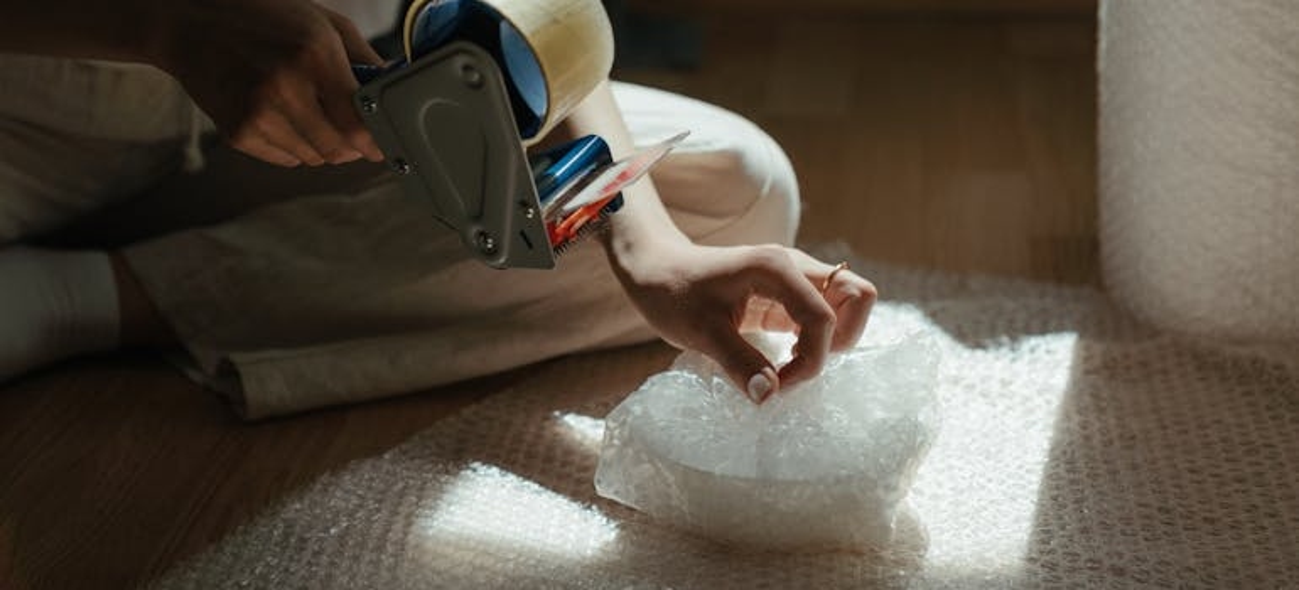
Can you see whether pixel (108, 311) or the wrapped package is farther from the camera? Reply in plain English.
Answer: Of pixel (108, 311) and the wrapped package, the one farther from the camera is pixel (108, 311).
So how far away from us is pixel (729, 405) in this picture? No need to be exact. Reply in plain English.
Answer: Pixel (729, 405) lies at roughly 1.5 metres from the camera.
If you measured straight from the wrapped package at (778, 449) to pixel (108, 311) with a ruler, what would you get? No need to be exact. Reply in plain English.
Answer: The direct distance between the wrapped package at (778, 449) and pixel (108, 311) works out to 0.5 metres.
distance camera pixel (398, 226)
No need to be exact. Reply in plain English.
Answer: The range from the camera to pixel (398, 226) is 1.7 metres.
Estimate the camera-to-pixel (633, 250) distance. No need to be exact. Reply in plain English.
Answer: Seen from the camera, pixel (633, 250) lies at a depth of 1.6 metres.
